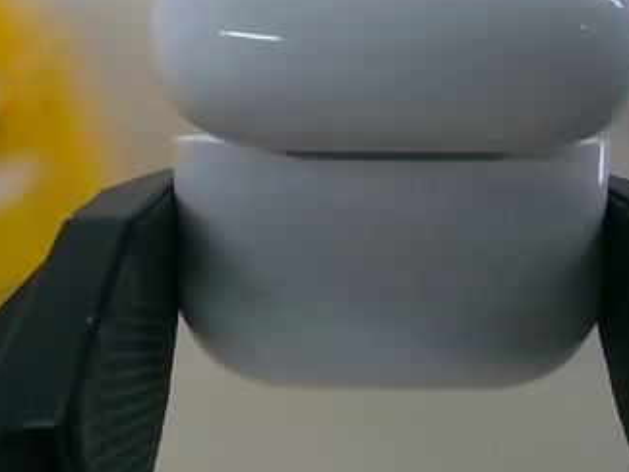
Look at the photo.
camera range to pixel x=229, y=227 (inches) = 3.4
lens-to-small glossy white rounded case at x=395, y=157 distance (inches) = 3.3
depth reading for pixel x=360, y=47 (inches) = 3.0
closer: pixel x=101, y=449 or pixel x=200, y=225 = pixel x=101, y=449
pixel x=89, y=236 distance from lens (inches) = 3.1
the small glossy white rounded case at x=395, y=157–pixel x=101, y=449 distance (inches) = 1.6
